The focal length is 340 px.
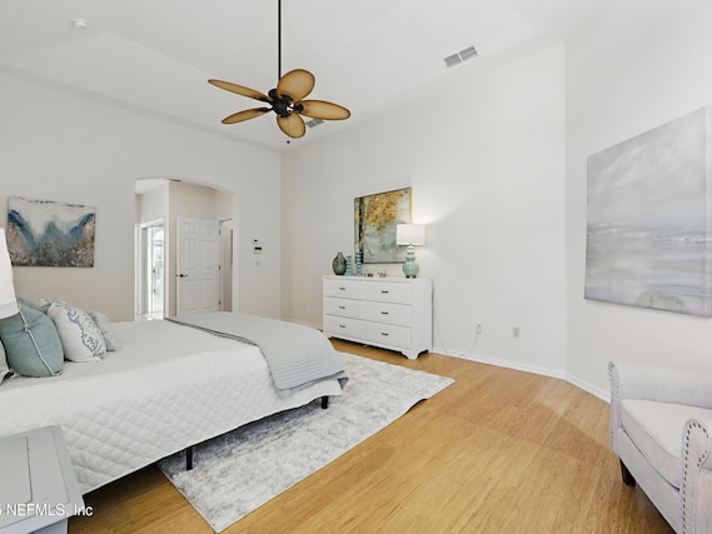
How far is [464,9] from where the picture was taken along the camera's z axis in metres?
2.92

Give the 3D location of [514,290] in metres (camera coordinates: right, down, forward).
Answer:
(1.65, 0.25, 3.52)

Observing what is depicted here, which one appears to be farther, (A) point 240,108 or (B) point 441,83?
(A) point 240,108

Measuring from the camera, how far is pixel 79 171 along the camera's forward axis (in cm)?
401

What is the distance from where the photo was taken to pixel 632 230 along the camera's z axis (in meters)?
2.42

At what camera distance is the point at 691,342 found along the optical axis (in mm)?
2039

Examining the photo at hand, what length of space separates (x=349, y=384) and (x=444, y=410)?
2.77ft

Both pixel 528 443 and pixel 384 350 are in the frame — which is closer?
pixel 528 443

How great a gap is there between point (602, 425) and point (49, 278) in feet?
17.8

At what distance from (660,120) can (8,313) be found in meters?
3.46

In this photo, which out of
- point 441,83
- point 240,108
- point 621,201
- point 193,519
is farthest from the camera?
point 240,108

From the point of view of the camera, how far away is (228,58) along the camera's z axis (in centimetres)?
368

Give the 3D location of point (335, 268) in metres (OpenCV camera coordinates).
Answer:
(-0.29, 0.02, 4.92)

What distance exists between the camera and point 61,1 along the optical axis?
2847 millimetres

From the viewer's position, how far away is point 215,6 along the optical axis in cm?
300

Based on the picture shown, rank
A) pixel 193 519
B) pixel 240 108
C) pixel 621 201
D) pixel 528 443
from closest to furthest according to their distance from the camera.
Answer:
pixel 193 519 < pixel 528 443 < pixel 621 201 < pixel 240 108

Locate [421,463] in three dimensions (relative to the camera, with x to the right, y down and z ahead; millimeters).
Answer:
(362, 1094, 1886)

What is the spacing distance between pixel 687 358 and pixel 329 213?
14.5 feet

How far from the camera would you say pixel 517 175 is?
11.4 ft

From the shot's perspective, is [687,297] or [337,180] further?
[337,180]

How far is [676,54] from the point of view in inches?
85.1

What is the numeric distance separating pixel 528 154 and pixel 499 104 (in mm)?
657

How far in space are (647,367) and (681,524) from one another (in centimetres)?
71
